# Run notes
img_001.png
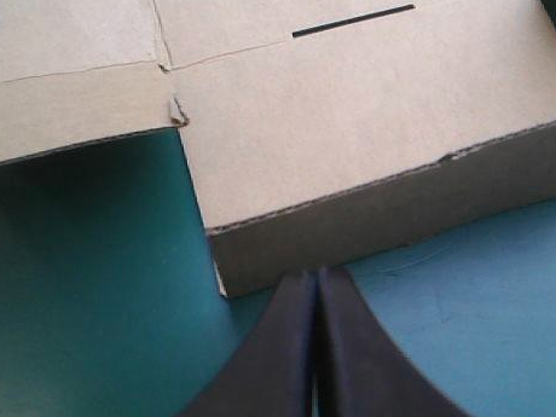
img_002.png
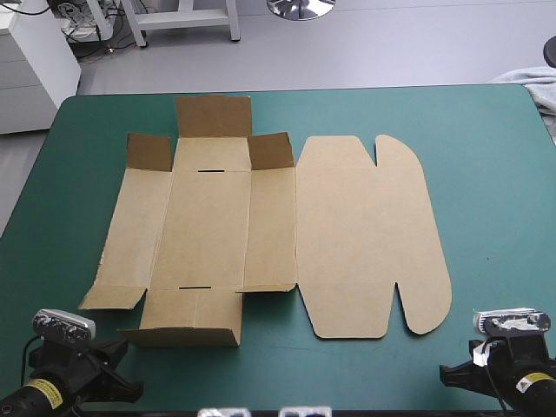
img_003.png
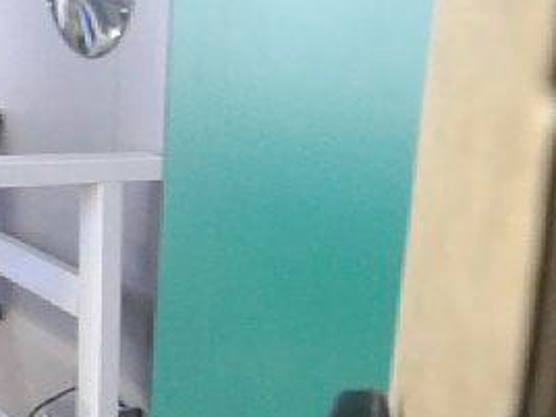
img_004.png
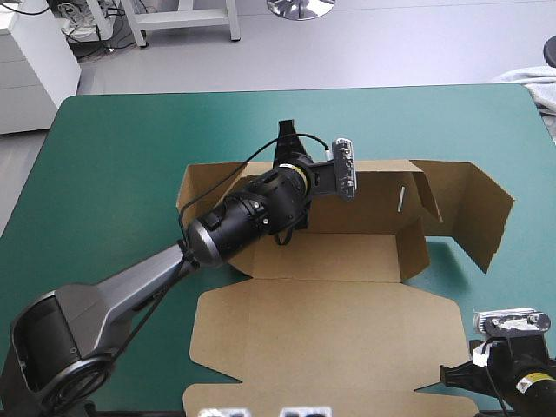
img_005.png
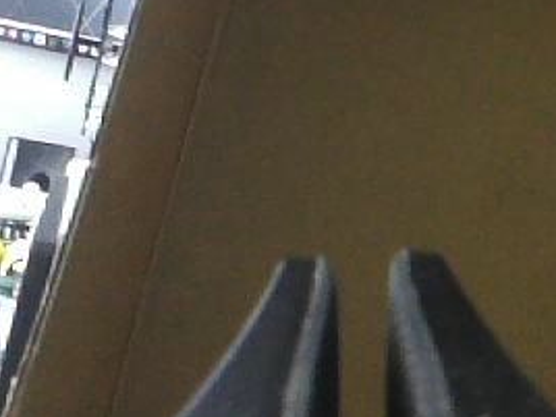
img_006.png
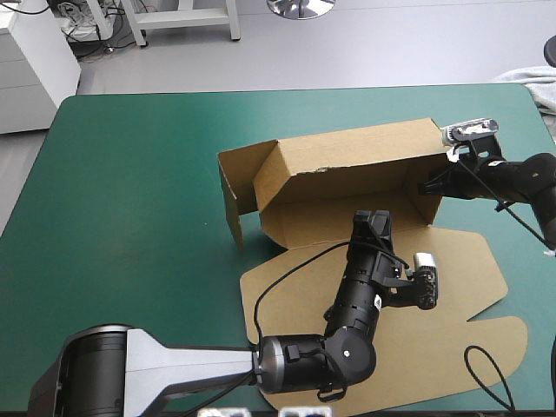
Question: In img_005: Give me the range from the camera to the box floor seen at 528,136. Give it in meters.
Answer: ~0.267 metres

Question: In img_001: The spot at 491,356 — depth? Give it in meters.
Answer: ~0.229 metres

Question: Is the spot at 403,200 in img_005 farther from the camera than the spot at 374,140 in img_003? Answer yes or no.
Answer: no

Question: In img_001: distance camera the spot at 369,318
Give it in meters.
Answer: ~0.096 metres

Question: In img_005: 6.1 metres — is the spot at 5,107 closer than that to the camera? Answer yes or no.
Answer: yes

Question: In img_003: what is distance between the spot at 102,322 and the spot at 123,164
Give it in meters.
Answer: ~0.336 metres

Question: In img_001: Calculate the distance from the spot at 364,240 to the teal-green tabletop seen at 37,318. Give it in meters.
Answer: ~0.125 metres

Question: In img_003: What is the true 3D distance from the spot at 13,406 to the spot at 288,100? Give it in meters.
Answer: ~2.757 metres

